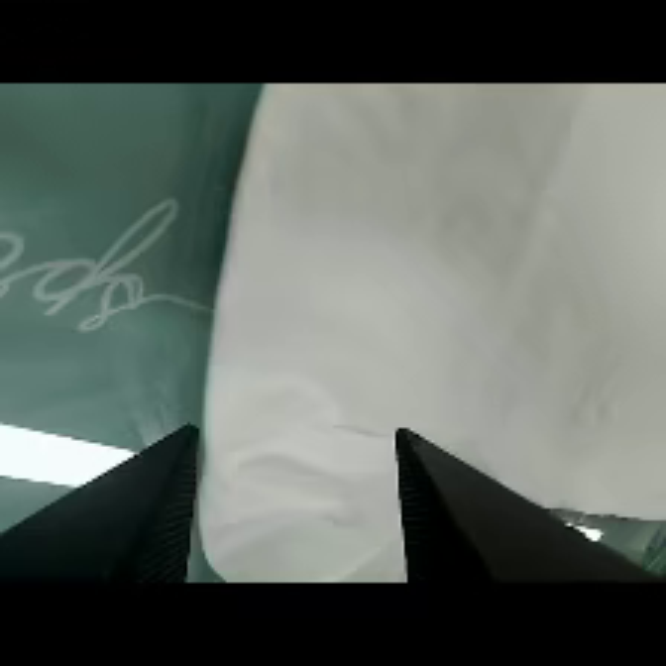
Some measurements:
**Question:** Need to know if the spot at pixel x=84, y=117 is further from the camera than the spot at pixel x=162, y=343. Return a boolean.
**Answer:** false

**Question:** Need to know if the spot at pixel x=63, y=120 is further from the camera than the spot at pixel x=266, y=269. Return a boolean.
**Answer:** false

**Question:** Is the spot at pixel x=310, y=390 more than 20in from where the picture was taken? Return a boolean.
**Answer:** false

**Question:** Give me the range from the camera to the spot at pixel x=292, y=530.
**Answer:** about 12.5in

**Question:** Based on this photo, what's the distance between the spot at pixel x=63, y=120 and the spot at pixel x=468, y=266?
**Answer:** about 7.2in

**Question:** distance the spot at pixel x=310, y=390 and the spot at pixel x=292, y=530
**Answer:** about 3.0in

